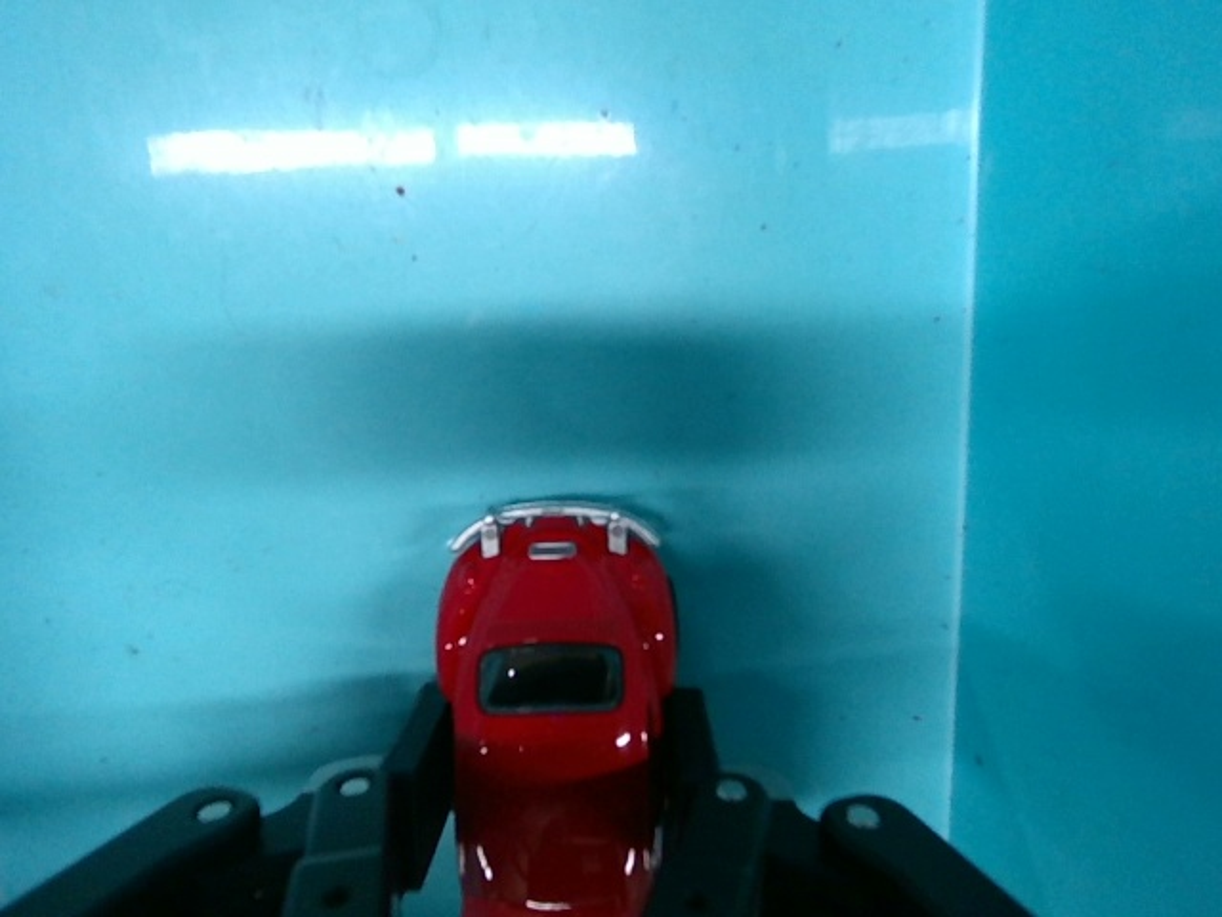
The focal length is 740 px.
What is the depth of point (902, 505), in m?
0.16
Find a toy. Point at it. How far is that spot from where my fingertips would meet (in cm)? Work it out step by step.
Where the fingertips would meet: pixel (566, 730), depth ≈ 16.4 cm
Toy: pixel (558, 600), depth ≈ 12.8 cm
Ahead = object depth − fingertip depth = 12.8 − 16.4 = -3.6 cm
Right of the fingertips ≈ 0.1 cm
Down from the fingertips ≈ -3.6 cm
Total distance = √(ahead² + right² + down²) = √((-3.6)² + 0.1² + (-3.6)²) = 5.1 cm
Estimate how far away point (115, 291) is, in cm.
13.7
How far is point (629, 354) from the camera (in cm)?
15.0
